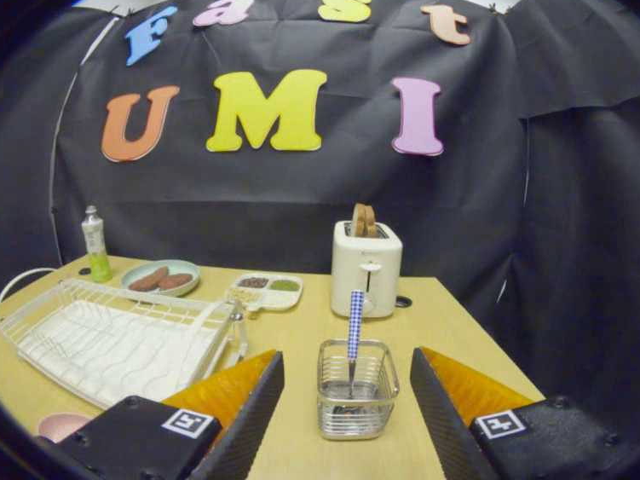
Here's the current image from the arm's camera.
At what distance from the camera does the cream toaster at [366, 266] appear?
[A] 0.832 m [B] 0.137 m [C] 0.250 m [D] 0.456 m
=> D
Need depth of the divided white tray at [266, 288] from the camera.
[A] 0.601 m [B] 1.199 m [C] 2.391 m [D] 0.302 m
=> A
So how far away from us is the surface at [499, 247] in this picture?
[A] 0.818 m [B] 0.381 m
=> A
So how far away from us is the spoon at [356, 322] in this picture?
[A] 0.257 m [B] 0.556 m
=> A
How far does the surface at [423, 422] lie from the point of view of this shot?
[A] 0.128 m [B] 0.232 m [C] 0.419 m [D] 0.071 m
=> B
Along the viewing direction, how far away is the surface at [147, 391]?
[A] 0.240 m [B] 0.110 m
=> A
